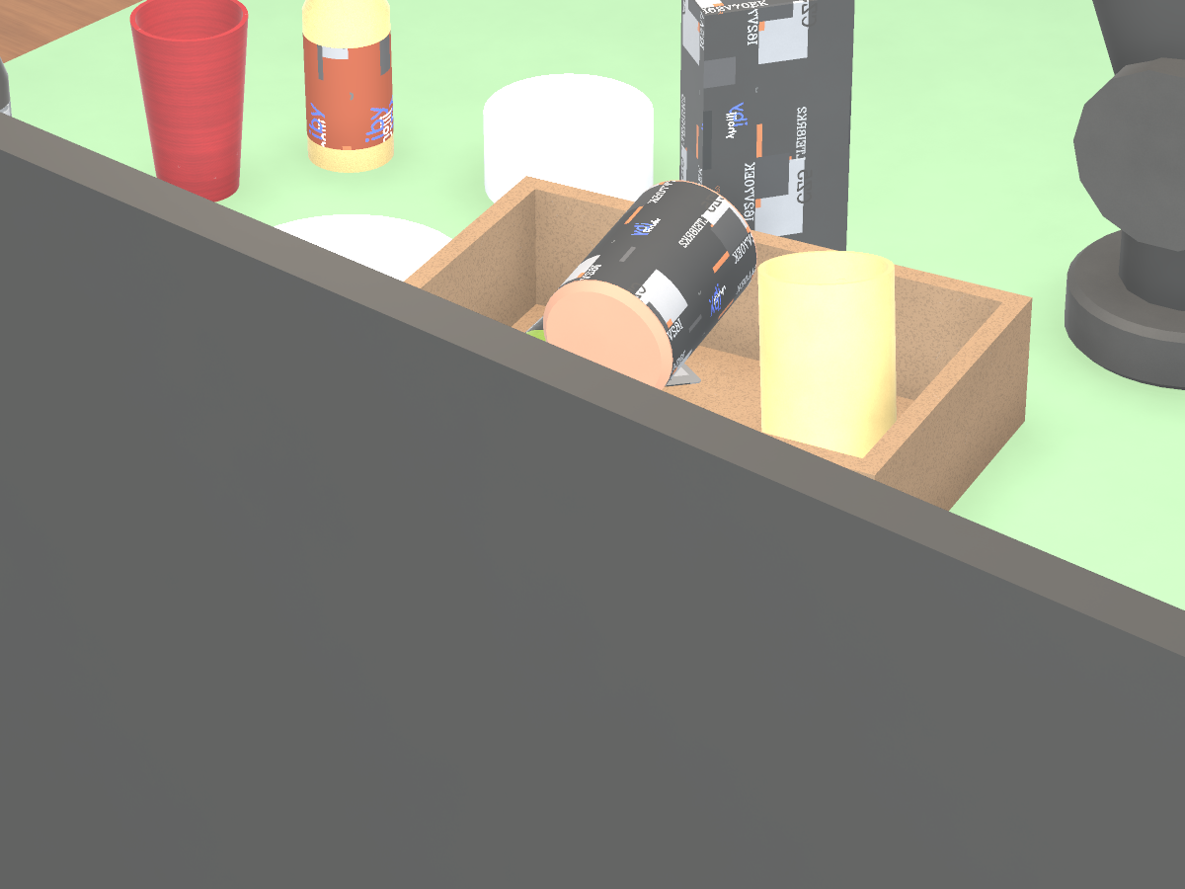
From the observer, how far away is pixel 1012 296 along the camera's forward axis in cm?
214.7

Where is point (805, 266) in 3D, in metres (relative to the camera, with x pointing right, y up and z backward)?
(0.109, 0.092, -2.114)

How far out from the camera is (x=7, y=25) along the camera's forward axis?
4.322 metres

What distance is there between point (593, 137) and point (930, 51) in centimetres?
25.5

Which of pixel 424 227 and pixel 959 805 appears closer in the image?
pixel 959 805

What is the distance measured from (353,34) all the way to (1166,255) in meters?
0.501

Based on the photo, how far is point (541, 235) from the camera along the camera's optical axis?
2.265 metres

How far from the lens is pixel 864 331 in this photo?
2.062 m

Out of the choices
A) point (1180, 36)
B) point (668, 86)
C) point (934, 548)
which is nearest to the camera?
point (934, 548)

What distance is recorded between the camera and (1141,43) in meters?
2.152

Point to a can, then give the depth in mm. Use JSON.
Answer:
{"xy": [655, 282], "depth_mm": 2089}

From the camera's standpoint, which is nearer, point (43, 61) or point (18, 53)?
point (43, 61)

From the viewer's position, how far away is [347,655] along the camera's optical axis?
1.418 meters

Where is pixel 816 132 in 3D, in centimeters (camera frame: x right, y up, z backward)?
(12.1, 16.9, -222.7)

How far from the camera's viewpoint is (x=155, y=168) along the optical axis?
2403 mm

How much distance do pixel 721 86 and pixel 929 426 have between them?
9.95 inches

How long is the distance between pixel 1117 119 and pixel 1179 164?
40mm

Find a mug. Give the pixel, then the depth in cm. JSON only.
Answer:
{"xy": [828, 349], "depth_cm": 206.0}

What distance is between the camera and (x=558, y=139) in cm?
244.5
